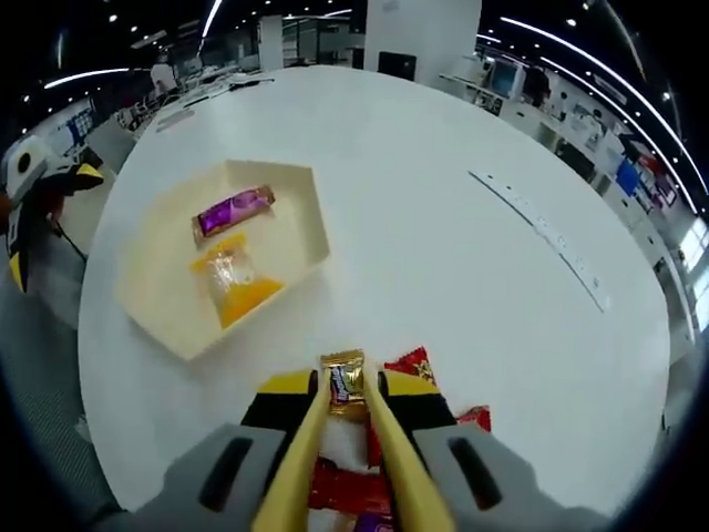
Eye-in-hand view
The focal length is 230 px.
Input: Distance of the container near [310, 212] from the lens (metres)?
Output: The camera is 0.194 metres from the container near [310, 212].
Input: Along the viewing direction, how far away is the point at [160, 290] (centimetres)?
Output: 15.7 centimetres, roughly.
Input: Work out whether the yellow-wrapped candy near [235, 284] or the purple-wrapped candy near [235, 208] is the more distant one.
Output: The purple-wrapped candy, by depth.
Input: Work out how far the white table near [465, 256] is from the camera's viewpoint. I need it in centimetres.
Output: Estimated at 20.1 centimetres.
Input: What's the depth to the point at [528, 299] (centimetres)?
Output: Around 17.6 centimetres.
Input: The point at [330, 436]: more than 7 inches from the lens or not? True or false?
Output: false
